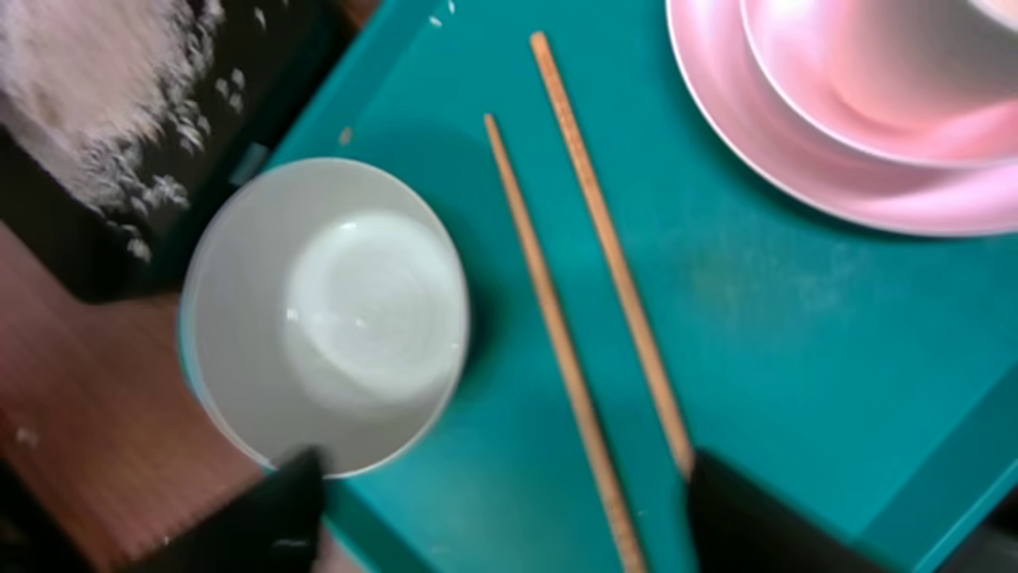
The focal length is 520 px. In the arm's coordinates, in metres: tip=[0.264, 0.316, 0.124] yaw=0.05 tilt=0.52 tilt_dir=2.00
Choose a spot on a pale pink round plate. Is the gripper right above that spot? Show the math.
Pale pink round plate: pixel (899, 198)
Going straight down, the gripper lands at: (567, 384)
Gap right in the image ~ 0.121 m
Gap up in the image ~ 0.072 m
Image right, in the arm's axes = (cos(yaw), sin(yaw)) = (cos(0.05), sin(0.05)) = (0.999, 0.050)
Image up, in the arm's axes = (-sin(yaw), cos(yaw)) = (-0.050, 0.999)
Move = gap right * image right + gap up * image up = 0.121 * (0.999, 0.050) + 0.072 * (-0.050, 0.999) = (0.117, 0.078) m
New position = tip + move = (0.264, 0.316) + (0.117, 0.078) = (0.381, 0.394) m
Distance to move = sqrt(0.117**2 + 0.078**2) = 0.141 m
Lined up (within 0.02 m)? 0.141 >= 0.02, so no
